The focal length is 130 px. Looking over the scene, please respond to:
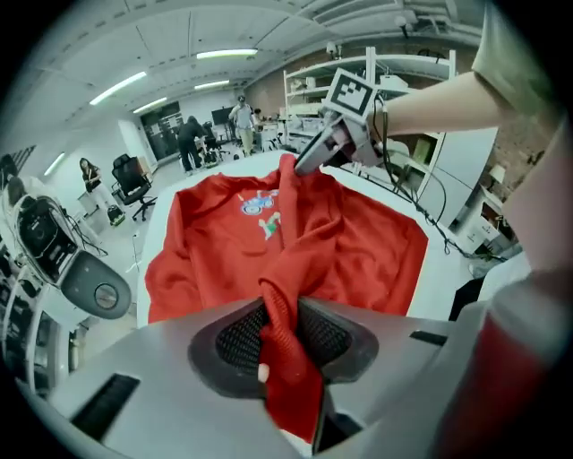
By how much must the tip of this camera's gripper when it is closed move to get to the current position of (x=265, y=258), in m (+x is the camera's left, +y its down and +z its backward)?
(0.034, -0.013, -0.084)

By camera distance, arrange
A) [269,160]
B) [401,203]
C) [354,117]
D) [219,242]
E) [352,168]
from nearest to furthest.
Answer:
[354,117] < [219,242] < [401,203] < [269,160] < [352,168]

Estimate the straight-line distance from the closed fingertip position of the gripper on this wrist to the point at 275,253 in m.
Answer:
0.093

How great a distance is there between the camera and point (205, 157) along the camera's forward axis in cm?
301.5

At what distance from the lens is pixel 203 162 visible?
3.040m

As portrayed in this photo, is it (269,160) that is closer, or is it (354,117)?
(354,117)

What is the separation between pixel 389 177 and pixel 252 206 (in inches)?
64.94

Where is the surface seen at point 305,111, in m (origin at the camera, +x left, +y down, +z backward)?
(-0.438, -2.319, -2.098)

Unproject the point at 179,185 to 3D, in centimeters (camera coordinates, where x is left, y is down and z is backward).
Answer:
(43.3, -19.1, -46.6)

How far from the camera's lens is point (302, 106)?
209.0 centimetres

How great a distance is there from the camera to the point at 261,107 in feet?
13.686

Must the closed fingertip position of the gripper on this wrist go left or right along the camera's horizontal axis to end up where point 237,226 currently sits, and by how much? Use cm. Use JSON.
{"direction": "left", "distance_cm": 9.3}

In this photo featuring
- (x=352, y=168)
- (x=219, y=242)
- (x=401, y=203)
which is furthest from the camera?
(x=352, y=168)

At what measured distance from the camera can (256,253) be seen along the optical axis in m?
0.200

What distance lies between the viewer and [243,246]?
21.0 cm

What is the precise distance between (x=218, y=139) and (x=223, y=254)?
505.6 cm

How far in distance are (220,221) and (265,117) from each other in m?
5.984

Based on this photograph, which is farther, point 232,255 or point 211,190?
point 211,190

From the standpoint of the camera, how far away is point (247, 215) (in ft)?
0.875

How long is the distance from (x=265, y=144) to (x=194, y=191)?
340.3 cm

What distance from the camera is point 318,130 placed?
2.141 metres

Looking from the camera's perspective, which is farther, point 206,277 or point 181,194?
point 181,194

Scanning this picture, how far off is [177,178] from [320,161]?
406.8cm

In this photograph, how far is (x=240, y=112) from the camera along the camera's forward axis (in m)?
2.640

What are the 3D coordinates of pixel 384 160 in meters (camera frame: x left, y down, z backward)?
(-0.179, -0.123, -0.189)

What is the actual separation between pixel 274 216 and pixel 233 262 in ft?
0.384
